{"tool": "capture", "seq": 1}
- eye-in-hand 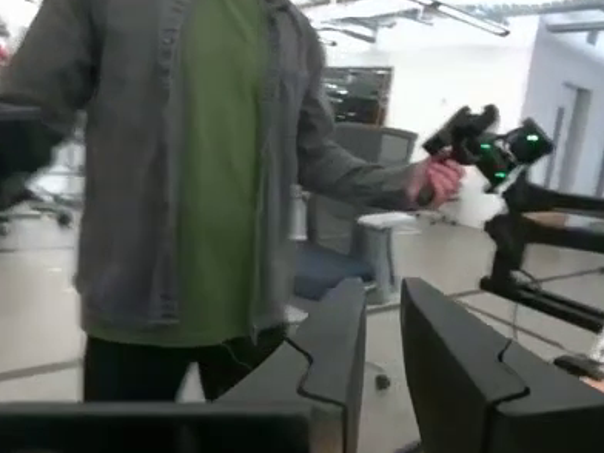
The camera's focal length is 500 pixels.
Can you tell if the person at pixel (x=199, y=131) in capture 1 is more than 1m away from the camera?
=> No
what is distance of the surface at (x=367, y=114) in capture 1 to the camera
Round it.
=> Approx. 5.9m
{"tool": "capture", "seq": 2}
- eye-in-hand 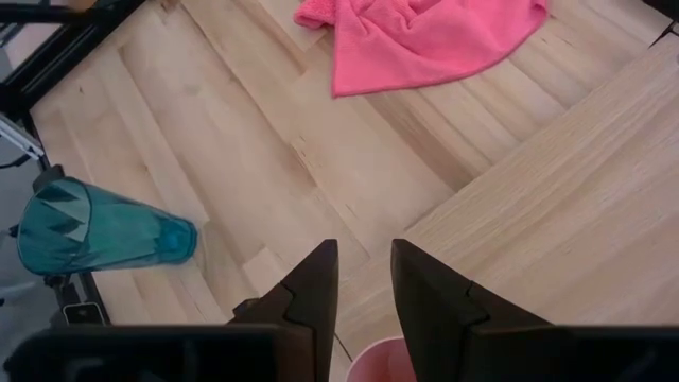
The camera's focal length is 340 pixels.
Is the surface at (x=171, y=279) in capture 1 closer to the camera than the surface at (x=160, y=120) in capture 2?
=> No
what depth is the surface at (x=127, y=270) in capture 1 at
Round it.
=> Approx. 0.6m
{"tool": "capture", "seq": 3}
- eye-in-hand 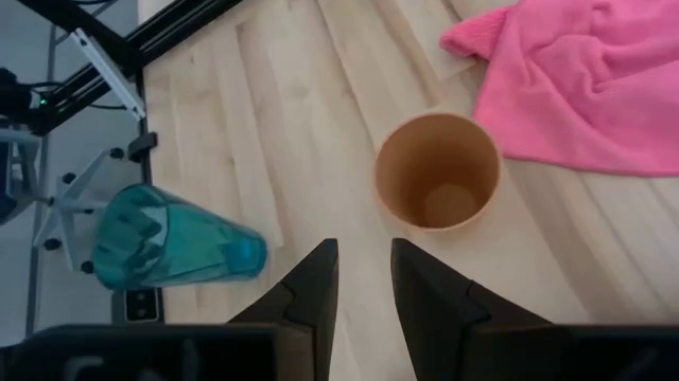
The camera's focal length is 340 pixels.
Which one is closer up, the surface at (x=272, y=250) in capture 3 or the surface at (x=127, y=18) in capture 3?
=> The surface at (x=272, y=250) in capture 3
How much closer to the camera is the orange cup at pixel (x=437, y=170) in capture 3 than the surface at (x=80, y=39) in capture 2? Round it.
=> 0.3m
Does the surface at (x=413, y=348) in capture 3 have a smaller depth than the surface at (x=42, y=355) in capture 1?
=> Yes
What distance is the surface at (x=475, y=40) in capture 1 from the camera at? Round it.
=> Approx. 5.6m
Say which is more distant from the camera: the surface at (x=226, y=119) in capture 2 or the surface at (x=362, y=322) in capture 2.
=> The surface at (x=226, y=119) in capture 2
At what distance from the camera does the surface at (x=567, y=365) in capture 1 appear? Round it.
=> Approx. 0.6m
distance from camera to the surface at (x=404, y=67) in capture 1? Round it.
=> Approx. 5.9m
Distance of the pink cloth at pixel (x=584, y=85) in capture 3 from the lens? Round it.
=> Approx. 0.3m
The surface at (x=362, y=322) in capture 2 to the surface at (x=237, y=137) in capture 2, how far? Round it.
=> Approx. 0.3m
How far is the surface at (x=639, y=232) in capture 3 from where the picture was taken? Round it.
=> Approx. 0.3m
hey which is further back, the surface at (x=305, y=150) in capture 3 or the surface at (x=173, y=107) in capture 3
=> The surface at (x=173, y=107) in capture 3
